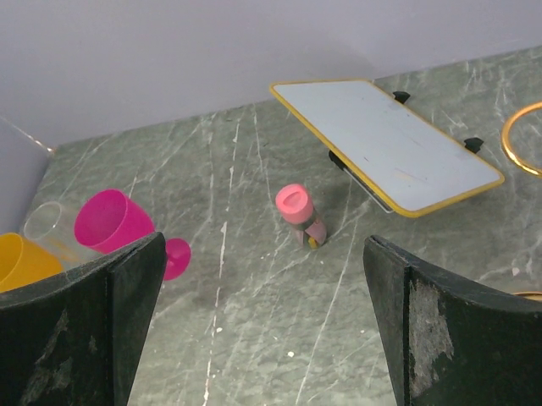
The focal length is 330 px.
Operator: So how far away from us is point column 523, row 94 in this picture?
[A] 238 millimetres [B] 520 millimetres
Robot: [B]
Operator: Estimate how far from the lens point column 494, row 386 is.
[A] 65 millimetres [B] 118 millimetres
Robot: [A]
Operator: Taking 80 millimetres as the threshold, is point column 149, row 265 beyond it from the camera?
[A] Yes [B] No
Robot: [A]
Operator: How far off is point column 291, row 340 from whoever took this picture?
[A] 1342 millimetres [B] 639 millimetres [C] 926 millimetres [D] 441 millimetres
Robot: [D]
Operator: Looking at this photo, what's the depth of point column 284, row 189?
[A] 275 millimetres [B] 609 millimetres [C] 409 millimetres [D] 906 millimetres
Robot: [C]
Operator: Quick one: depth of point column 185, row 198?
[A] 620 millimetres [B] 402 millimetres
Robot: [A]
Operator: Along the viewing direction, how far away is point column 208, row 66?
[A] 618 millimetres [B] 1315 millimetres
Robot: [A]
